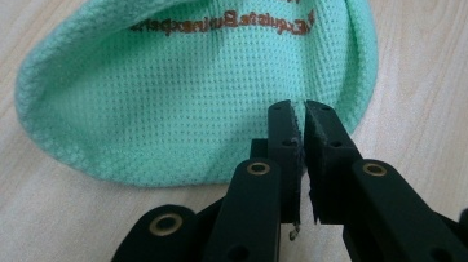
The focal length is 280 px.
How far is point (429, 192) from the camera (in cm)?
12.4
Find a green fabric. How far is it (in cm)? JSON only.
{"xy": [153, 79], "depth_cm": 9.4}
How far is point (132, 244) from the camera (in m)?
0.051
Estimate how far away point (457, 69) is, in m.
0.144
